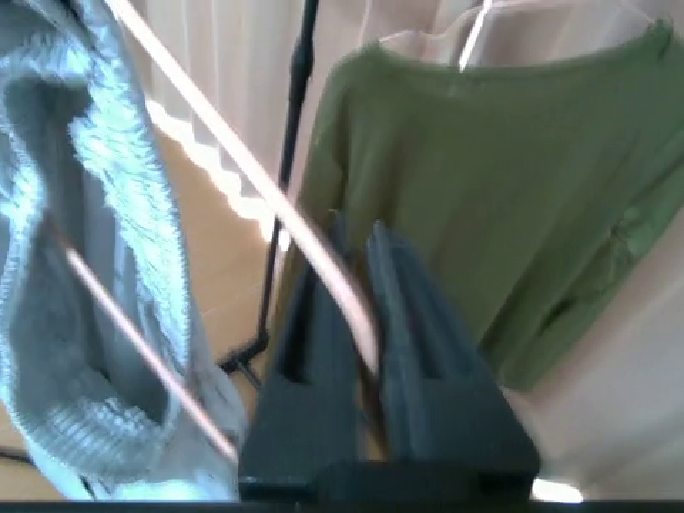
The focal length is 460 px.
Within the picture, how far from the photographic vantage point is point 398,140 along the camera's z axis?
47.8cm

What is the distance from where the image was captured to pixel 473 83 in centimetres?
43.9

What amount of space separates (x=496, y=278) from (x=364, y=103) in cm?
31.0

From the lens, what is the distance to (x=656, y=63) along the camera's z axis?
0.427 metres

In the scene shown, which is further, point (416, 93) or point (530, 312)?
point (530, 312)

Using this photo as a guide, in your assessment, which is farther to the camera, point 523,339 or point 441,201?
point 523,339

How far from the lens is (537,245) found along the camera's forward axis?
57.7cm

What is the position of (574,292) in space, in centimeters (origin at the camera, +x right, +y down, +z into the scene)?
(32.6, 5.1, 65.8)

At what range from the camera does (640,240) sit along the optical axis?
55.3 cm

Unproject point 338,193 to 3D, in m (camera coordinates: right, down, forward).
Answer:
(-0.004, -0.073, 0.532)

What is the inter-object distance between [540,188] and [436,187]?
4.49 inches

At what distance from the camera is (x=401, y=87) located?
1.459 ft

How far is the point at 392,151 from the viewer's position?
487mm

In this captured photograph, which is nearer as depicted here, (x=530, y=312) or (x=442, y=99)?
(x=442, y=99)

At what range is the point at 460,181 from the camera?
51.4 centimetres

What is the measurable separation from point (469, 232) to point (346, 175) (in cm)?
17.0

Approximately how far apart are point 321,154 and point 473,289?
296mm

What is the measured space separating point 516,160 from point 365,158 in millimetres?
159

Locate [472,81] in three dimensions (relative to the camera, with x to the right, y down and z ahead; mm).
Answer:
(122, -164, 438)

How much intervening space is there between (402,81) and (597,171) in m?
0.237

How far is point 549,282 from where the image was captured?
641 mm
